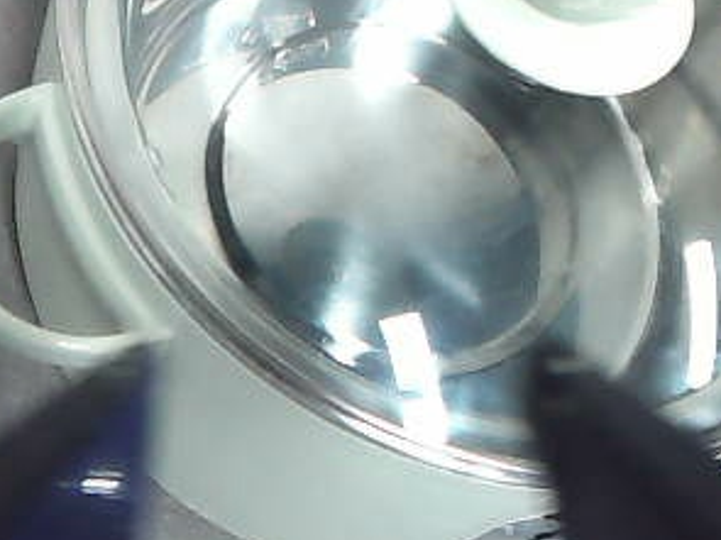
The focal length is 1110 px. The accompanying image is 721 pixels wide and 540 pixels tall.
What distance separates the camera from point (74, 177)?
263mm

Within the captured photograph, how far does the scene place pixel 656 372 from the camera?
1.124 feet

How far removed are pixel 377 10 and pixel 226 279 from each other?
0.177m

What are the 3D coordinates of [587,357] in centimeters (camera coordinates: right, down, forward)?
(7.5, 2.9, 37.2)

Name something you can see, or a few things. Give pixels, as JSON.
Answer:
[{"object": "lid", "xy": [485, 81]}]

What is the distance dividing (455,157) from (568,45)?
0.478 ft

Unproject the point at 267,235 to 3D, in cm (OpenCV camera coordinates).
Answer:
(-3.1, -1.2, 37.6)

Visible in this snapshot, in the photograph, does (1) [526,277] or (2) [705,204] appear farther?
(1) [526,277]

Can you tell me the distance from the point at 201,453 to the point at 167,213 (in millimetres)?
76

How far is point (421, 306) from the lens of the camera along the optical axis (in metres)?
0.384

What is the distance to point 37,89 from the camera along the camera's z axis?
27.2cm

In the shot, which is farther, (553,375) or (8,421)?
(8,421)

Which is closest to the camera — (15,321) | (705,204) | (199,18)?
(15,321)

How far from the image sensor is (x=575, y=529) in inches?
4.61

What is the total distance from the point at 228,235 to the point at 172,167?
0.099 feet

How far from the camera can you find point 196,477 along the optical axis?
0.312 m

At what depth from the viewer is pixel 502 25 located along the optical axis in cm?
26.2

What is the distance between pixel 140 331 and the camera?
257 millimetres
